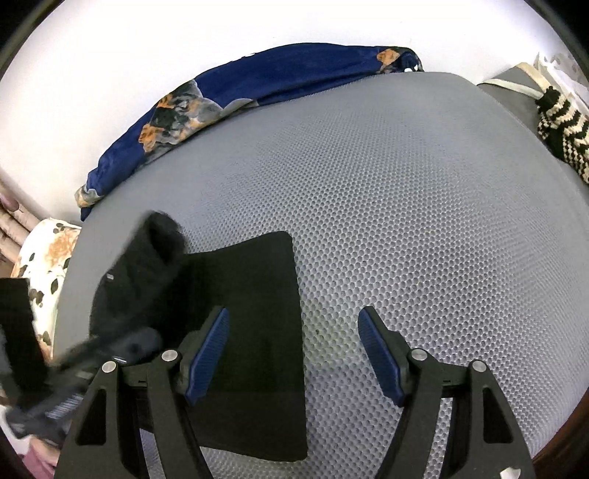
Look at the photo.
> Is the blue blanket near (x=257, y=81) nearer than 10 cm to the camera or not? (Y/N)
N
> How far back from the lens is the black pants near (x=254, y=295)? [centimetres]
20 cm
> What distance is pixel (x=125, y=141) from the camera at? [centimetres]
40 cm
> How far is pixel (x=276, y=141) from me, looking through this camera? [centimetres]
31 cm
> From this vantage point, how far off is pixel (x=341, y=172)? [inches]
10 in
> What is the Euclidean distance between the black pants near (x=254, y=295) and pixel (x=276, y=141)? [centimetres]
23 cm
